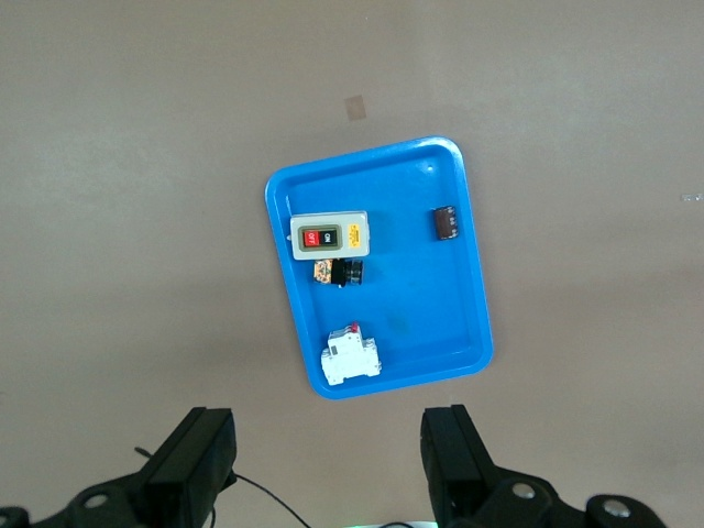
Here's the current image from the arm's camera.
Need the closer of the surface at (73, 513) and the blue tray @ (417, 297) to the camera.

The nearer one is the surface at (73, 513).

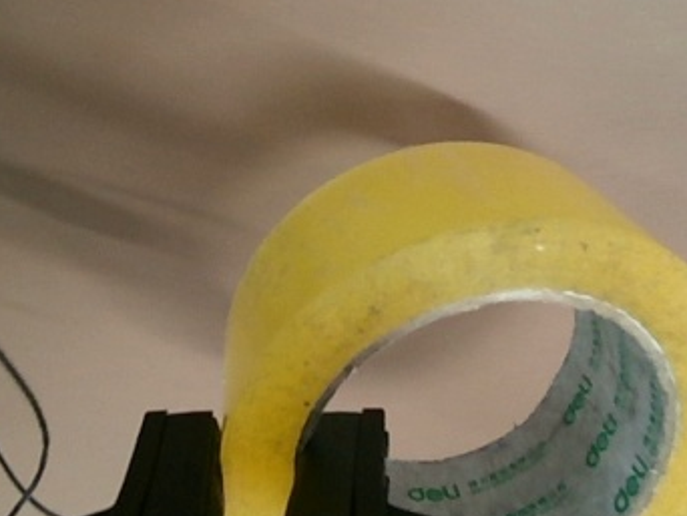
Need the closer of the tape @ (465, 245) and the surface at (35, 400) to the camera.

The nearer one is the tape @ (465, 245).

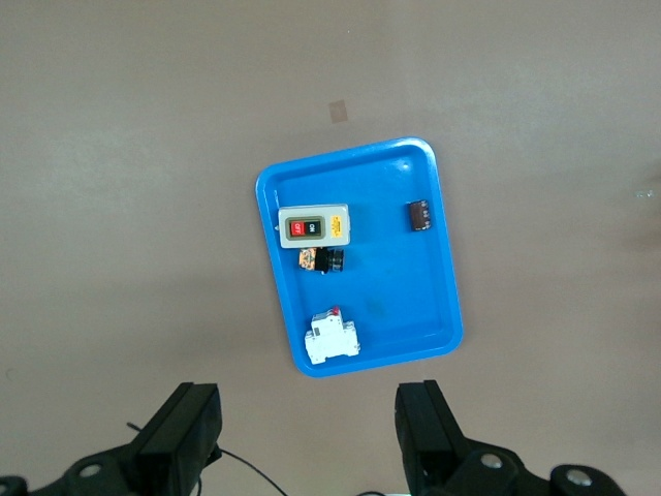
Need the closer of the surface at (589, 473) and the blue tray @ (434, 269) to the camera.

The nearer one is the surface at (589, 473).

